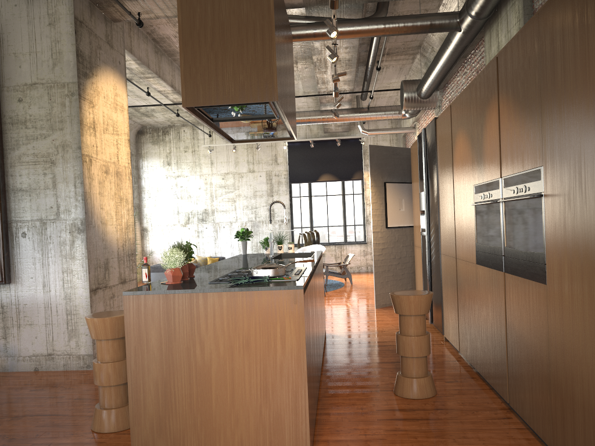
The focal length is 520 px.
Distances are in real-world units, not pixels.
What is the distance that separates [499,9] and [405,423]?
17.4ft

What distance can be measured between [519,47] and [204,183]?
1454 cm

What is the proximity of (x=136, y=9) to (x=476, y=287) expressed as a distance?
5.61m

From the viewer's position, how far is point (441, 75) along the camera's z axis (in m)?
9.12

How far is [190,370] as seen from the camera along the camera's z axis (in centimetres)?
352

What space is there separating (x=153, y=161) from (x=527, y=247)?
612 inches

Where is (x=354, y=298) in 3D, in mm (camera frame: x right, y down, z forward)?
(1247, 1290, 11336)

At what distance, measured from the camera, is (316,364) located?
15.4 feet

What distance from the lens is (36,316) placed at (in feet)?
20.8

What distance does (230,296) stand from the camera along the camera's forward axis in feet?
11.4

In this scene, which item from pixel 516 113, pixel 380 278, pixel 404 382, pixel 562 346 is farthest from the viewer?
pixel 380 278

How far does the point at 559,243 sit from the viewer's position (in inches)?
127

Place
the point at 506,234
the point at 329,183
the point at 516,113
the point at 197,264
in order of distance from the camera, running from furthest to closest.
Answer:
the point at 329,183 > the point at 197,264 > the point at 506,234 > the point at 516,113

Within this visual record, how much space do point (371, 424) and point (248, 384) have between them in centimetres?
131

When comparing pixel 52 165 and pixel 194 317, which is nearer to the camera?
pixel 194 317

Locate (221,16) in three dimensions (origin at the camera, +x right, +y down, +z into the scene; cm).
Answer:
(-51, -151, 349)

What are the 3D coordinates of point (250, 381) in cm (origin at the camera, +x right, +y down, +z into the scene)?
(-32, 96, 349)

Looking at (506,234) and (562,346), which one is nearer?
(562,346)

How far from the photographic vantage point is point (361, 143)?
16.0 metres

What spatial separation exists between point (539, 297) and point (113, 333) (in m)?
3.33

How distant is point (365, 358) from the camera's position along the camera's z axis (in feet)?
20.6

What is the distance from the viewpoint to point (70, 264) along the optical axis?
20.7 ft

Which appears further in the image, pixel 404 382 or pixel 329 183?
pixel 329 183
